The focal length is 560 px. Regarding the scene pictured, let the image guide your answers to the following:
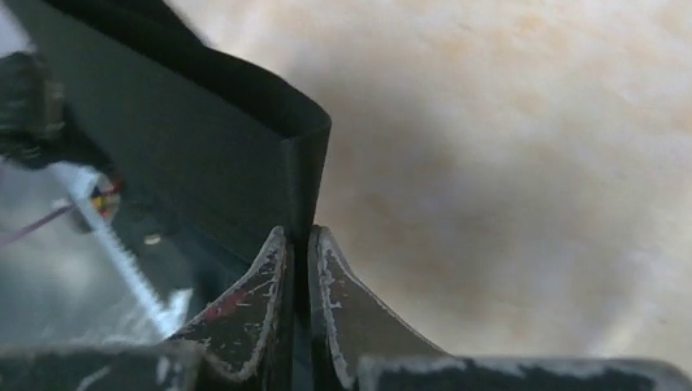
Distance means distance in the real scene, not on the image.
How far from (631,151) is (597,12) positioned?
0.260 ft

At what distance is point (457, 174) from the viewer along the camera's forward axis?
342 mm

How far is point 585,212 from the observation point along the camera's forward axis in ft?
0.98

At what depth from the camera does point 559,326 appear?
29.9cm

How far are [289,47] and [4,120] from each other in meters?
0.24

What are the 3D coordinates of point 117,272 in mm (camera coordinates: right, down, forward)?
(-217, 72, 529)

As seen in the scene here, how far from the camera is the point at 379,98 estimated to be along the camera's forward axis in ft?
1.25

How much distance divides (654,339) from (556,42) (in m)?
0.16

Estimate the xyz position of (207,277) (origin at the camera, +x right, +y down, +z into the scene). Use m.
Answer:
(-0.112, 0.065, 0.451)

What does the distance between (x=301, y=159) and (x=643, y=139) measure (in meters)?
0.21

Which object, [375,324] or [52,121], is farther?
[52,121]

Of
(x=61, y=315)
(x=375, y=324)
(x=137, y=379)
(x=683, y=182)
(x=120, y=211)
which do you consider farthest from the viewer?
(x=61, y=315)

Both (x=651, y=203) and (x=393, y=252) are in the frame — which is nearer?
(x=651, y=203)

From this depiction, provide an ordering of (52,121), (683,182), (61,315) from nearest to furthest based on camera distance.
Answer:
1. (683,182)
2. (52,121)
3. (61,315)

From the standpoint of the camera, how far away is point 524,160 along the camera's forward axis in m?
0.32

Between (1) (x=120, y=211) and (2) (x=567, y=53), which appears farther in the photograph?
(1) (x=120, y=211)

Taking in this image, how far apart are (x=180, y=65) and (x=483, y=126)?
19.8 cm

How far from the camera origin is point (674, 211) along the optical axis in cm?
27.4

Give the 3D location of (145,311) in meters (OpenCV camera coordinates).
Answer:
(-0.178, 0.102, 0.495)

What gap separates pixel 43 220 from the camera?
626mm

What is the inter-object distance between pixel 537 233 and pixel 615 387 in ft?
0.95

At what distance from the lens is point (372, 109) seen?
383 millimetres

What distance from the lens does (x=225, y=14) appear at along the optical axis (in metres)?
0.49
